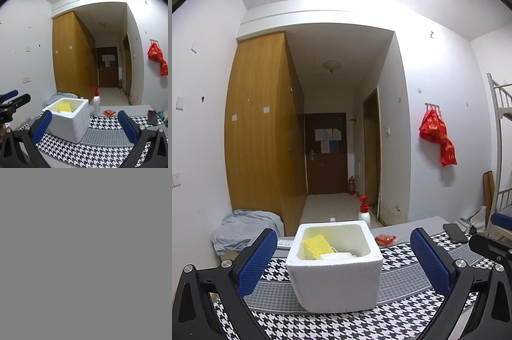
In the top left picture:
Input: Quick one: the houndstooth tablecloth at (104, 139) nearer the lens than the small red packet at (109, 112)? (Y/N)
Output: Y
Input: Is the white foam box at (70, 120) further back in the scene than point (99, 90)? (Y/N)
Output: N
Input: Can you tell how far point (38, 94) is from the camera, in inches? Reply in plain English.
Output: The distance between the lens and point (38, 94) is 50.1 in.
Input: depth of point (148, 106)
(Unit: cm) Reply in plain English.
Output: In camera coordinates, point (148, 106) has a depth of 48.6 cm.
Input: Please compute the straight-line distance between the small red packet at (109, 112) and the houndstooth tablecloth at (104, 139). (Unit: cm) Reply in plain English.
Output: The small red packet at (109, 112) and the houndstooth tablecloth at (104, 139) sit about 21.4 cm from each other.
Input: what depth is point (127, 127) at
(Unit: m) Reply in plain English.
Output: Point (127, 127) appears at a camera distance of 0.072 m.
